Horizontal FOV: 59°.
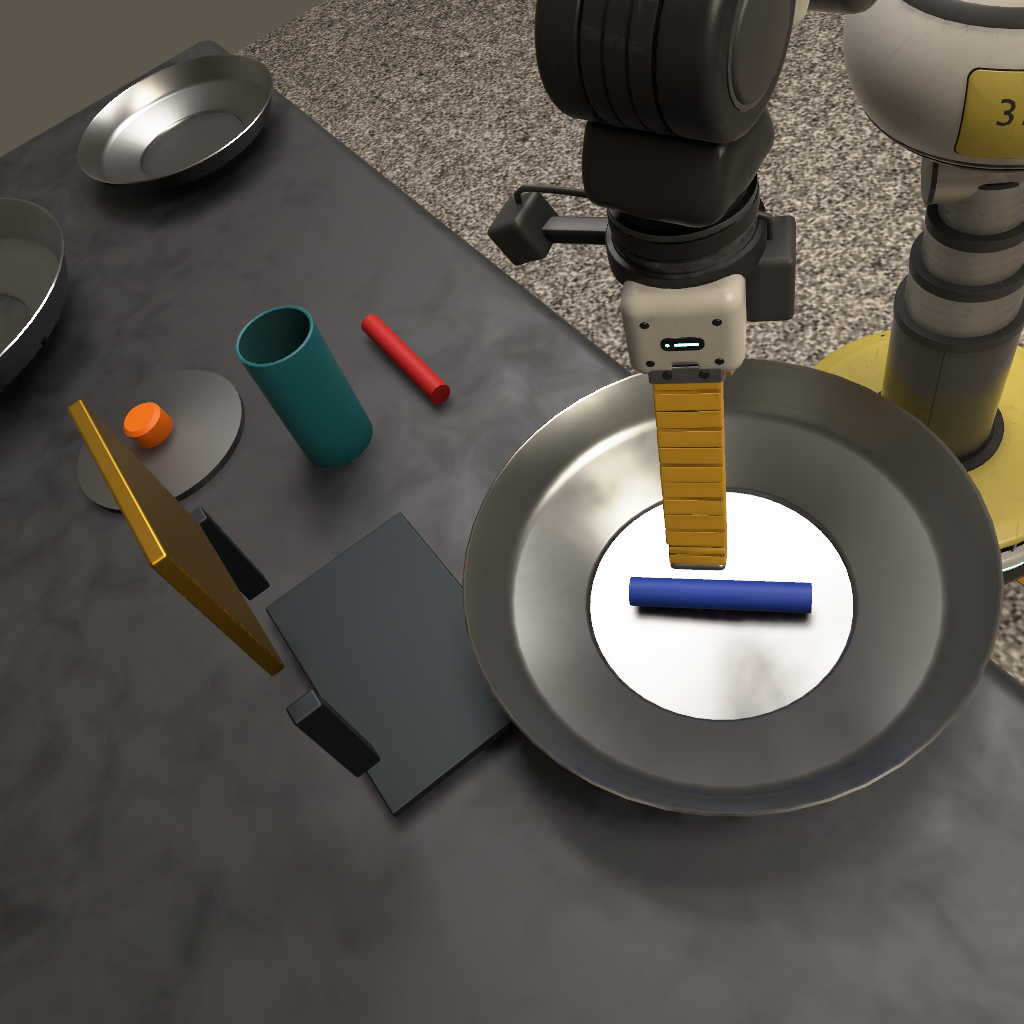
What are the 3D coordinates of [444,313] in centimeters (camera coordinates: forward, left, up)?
(92.9, 7.0, 20.5)

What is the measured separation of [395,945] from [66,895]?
264 millimetres

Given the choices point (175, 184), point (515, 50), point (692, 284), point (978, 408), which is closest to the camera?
point (692, 284)

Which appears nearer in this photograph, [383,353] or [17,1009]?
[17,1009]

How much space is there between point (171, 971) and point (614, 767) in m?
0.337

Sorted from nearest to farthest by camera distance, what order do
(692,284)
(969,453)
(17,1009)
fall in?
(692,284) → (17,1009) → (969,453)

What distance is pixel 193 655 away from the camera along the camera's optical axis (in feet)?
2.500

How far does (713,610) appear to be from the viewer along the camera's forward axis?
670 millimetres

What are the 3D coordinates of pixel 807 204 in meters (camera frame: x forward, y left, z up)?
(2.126, -0.699, 0.727)

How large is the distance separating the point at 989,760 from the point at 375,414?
0.586 metres

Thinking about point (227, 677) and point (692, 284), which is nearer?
point (692, 284)

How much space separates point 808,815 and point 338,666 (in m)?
0.358

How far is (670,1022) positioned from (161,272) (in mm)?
963

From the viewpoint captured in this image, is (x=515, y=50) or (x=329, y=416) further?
(x=515, y=50)

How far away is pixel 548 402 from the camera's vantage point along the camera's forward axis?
828 mm

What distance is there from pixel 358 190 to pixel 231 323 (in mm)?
236

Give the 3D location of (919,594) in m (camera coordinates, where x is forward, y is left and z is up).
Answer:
(0.618, -0.280, -0.057)

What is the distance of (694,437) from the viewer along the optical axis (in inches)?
16.89

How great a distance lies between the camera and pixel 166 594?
2.644 ft

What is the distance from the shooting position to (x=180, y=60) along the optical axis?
1.396m

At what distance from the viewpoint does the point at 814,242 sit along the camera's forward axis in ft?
6.730

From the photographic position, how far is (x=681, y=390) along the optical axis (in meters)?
0.417

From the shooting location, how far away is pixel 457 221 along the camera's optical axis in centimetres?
240.0
